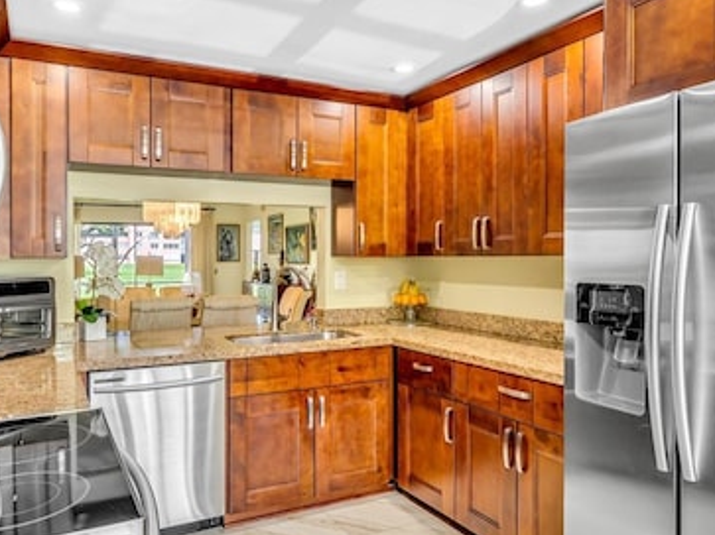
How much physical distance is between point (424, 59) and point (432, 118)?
1.77 ft

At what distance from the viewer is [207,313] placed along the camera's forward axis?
3.49 meters

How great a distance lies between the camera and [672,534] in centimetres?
166

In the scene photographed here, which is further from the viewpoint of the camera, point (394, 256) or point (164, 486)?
point (394, 256)

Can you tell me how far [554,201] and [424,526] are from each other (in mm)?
1718

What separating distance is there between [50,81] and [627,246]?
2.59 metres

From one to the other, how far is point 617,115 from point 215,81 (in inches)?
80.8

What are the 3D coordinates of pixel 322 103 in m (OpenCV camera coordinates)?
(-0.22, -0.96, 3.48)

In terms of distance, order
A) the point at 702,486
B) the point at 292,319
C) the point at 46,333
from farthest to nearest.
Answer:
the point at 292,319 → the point at 46,333 → the point at 702,486

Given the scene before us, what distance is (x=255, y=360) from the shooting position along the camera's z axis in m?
2.99

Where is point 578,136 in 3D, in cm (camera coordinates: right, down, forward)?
(71, -42, 198)

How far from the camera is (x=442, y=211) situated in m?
3.46

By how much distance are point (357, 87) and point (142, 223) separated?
146 centimetres

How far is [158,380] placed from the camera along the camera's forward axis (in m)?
2.73

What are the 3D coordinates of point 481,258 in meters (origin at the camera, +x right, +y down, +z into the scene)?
(0.74, -0.05, 3.65)

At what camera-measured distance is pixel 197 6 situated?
2.32 meters

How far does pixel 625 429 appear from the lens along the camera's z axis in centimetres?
179

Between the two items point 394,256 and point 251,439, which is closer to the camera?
point 251,439

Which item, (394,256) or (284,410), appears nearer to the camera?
(284,410)

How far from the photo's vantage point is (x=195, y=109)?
122 inches

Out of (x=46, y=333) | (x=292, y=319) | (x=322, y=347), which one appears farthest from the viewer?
(x=292, y=319)

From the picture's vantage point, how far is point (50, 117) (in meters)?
2.77

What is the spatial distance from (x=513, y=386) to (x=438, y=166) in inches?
56.7
